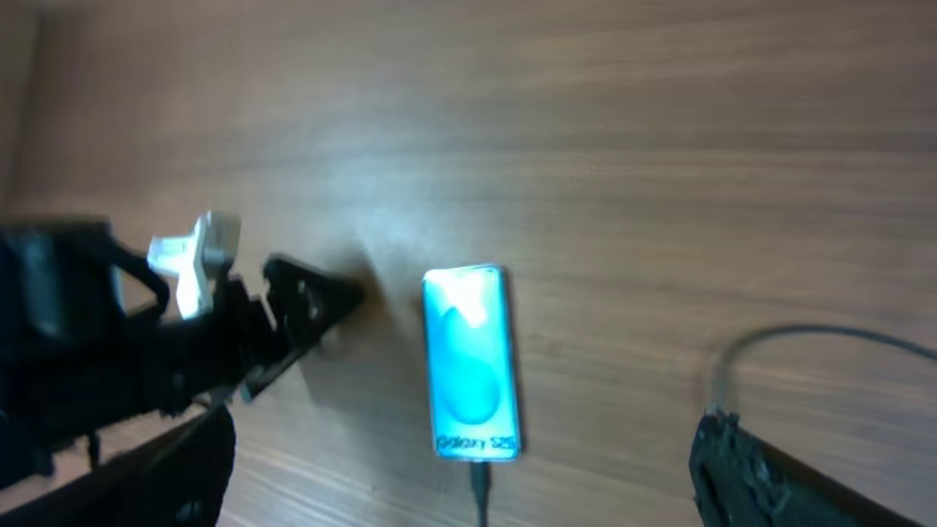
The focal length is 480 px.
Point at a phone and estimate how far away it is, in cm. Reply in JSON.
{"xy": [470, 353], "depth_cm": 36.6}
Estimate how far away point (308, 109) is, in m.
0.472
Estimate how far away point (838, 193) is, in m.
0.293
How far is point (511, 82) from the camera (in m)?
0.388
